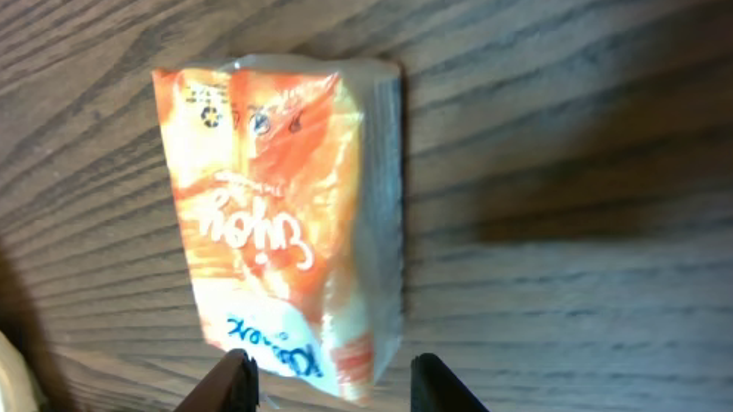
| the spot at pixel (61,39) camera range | 0.153 meters |
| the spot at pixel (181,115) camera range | 0.105 meters |
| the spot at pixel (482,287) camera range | 0.118 meters |
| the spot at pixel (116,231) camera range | 0.178 meters |
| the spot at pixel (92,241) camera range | 0.188 meters |
